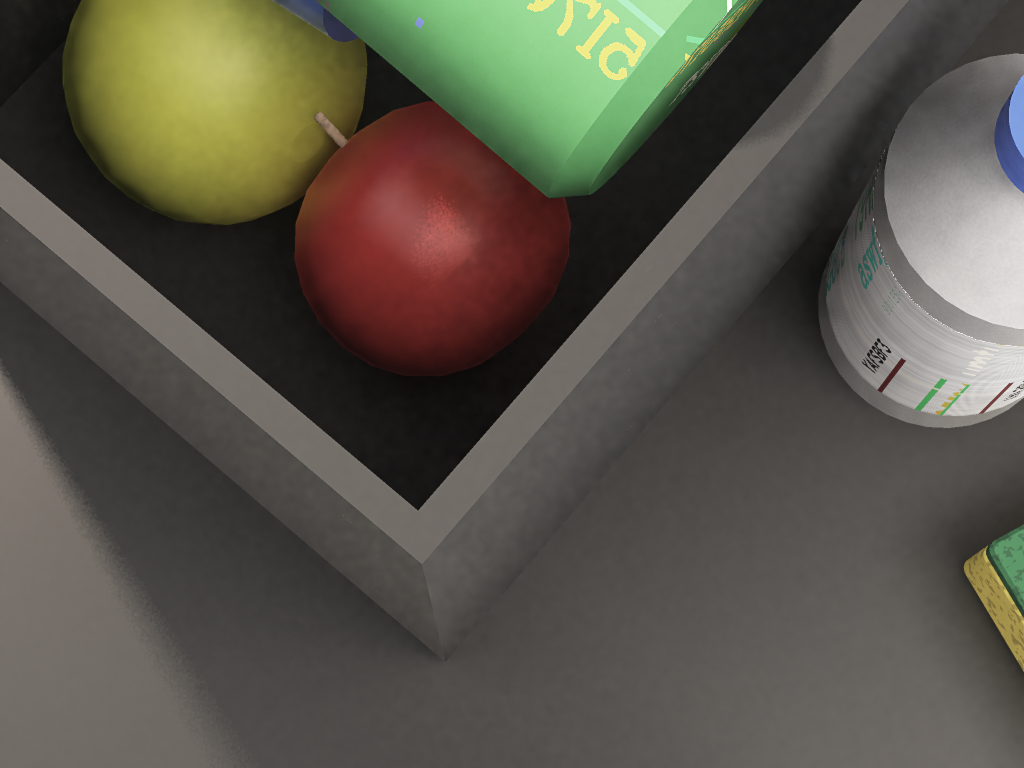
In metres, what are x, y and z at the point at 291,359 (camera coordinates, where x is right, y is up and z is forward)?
(-0.059, 0.007, 0.570)

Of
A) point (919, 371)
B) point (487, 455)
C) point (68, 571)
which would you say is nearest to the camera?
point (487, 455)

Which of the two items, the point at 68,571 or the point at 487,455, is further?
the point at 68,571

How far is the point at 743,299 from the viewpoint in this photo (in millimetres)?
553

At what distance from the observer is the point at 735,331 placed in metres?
0.576

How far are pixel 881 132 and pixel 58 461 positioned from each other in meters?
0.234

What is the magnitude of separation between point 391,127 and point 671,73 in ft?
0.404

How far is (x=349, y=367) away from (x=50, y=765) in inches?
5.09

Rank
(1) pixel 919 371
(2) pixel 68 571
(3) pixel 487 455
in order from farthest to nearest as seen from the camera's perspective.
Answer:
1. (2) pixel 68 571
2. (1) pixel 919 371
3. (3) pixel 487 455

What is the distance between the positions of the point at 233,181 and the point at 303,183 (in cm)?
2.3

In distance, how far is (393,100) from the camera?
1.927 feet

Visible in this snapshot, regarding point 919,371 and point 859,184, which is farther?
point 859,184

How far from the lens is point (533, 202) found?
51.2 cm

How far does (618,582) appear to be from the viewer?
1.836 ft

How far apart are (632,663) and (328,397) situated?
10.7cm

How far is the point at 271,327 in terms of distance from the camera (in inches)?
22.52

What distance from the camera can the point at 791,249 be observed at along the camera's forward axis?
22.37 inches

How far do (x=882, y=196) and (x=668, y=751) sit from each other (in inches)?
6.30

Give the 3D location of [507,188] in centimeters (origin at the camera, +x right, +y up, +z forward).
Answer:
(-0.1, 4.7, 50.7)

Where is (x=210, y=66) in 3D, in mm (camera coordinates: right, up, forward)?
(-72, 76, 509)

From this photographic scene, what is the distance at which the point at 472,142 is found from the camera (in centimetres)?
50.9

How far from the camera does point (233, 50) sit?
0.510m
